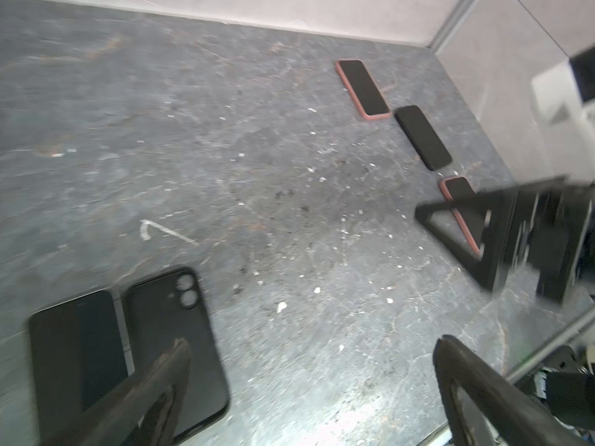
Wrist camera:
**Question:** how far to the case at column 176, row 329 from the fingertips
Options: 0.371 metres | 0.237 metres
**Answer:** 0.237 metres

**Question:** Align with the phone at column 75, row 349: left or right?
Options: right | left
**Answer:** left

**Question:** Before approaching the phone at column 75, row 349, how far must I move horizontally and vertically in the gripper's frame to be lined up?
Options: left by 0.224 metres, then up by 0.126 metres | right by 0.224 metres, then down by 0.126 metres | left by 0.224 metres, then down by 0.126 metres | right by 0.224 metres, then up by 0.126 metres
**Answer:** left by 0.224 metres, then down by 0.126 metres

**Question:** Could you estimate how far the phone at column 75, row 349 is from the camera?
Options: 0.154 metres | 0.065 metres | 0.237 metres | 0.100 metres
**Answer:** 0.237 metres

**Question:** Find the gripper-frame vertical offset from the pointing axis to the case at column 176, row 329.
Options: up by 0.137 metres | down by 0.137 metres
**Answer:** down by 0.137 metres

